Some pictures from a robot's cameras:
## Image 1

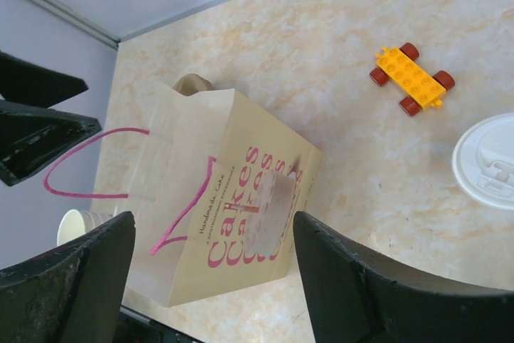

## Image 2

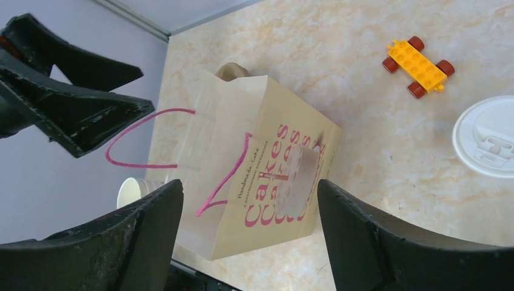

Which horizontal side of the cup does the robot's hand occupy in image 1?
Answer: right
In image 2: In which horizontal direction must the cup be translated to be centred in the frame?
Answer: right
